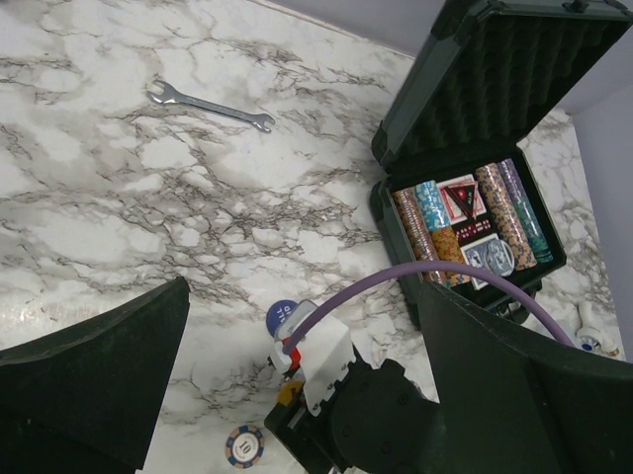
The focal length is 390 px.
To center on the wrench at (211, 107), the arm must translate left.
